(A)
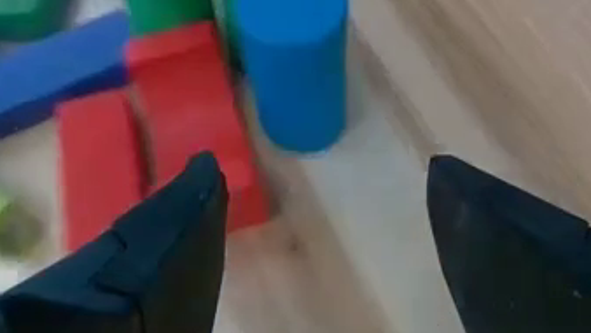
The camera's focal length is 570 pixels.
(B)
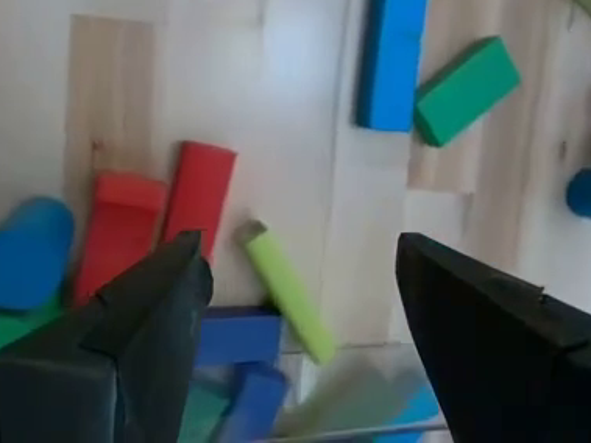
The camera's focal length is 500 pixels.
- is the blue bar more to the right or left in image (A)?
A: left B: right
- A
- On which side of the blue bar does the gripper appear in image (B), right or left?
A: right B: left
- B
